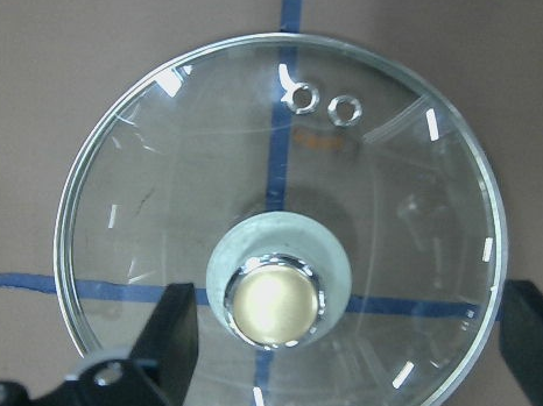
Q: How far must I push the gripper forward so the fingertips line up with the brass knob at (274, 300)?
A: 55 millimetres along the approach axis.
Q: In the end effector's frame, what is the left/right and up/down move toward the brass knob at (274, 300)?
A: Go 27 millimetres to the left and 26 millimetres down.
